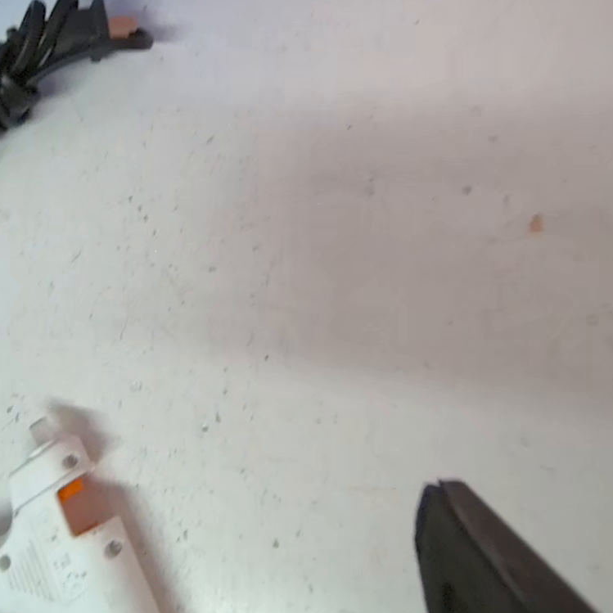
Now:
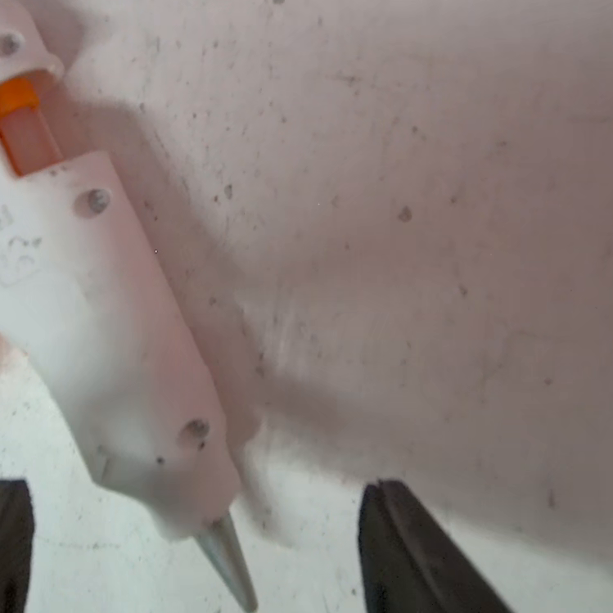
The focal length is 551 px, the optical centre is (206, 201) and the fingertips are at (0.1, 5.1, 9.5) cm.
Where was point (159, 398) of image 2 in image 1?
out of view
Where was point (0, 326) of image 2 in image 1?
out of view
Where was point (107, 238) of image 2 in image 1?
[121, 569]
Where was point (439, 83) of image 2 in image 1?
[282, 471]
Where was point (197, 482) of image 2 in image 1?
out of view
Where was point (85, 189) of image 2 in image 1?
[110, 541]
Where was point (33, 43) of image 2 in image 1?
[83, 457]
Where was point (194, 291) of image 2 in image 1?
[167, 599]
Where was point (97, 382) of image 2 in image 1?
out of view
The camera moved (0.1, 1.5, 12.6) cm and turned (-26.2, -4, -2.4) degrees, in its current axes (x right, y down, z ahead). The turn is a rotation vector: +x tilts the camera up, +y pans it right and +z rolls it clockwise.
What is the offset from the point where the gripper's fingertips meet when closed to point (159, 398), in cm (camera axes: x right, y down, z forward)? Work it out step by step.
Same point in image 1: out of view, so can't triangulate
Depth by eye ≈ 10.5 cm
Right of the camera ≈ -0.9 cm
Down from the camera ≈ 3.5 cm
From the fingertips = (right, down, depth) - fingertips = (-0.9, 3.5, 10.5) - (0.1, 5.1, 9.5) = (-1.0, -1.6, 1.0) cm
Is that point where the fingertips would close? no
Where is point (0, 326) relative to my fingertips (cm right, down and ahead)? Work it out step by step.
Same point in image 1: out of view, so can't triangulate
Depth by eye ≈ 11.0 cm
Right of the camera ≈ -4.1 cm
Down from the camera ≈ 2.3 cm
From the fingertips = (right, down, depth) - fingertips = (-4.1, 2.3, 11.0) - (0.1, 5.1, 9.5) = (-4.2, -2.8, 1.5) cm
Is that point where the fingertips would close? no
